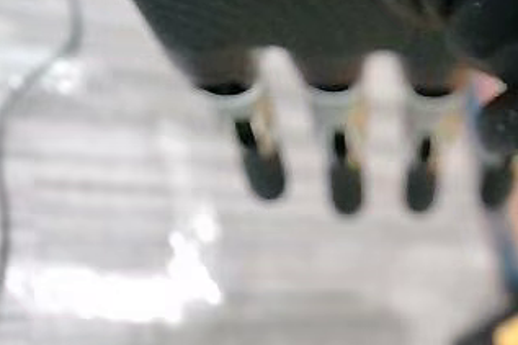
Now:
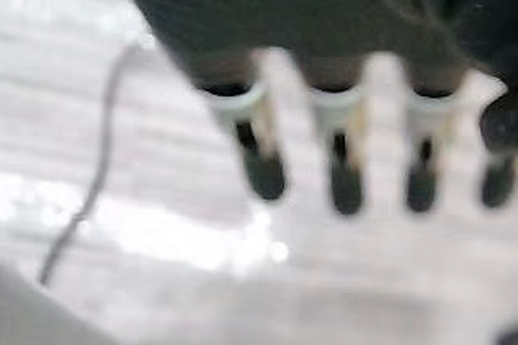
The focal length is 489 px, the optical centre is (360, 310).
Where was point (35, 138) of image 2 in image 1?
out of view
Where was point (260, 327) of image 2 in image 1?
out of view
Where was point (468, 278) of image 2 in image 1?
[415, 286]
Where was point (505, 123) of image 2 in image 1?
on the gripper
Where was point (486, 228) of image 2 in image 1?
[427, 231]
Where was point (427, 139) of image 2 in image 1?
on the gripper
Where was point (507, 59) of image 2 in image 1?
on the gripper
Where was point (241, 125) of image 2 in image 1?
on the gripper
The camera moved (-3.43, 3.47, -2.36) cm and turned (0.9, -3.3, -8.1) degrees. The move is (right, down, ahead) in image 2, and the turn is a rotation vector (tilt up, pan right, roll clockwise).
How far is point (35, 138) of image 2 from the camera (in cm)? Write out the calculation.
Same point in image 1: out of view, so can't triangulate
Depth: about 52.6 cm
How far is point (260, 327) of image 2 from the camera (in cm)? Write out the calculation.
Same point in image 1: out of view, so can't triangulate
Depth: about 55.1 cm
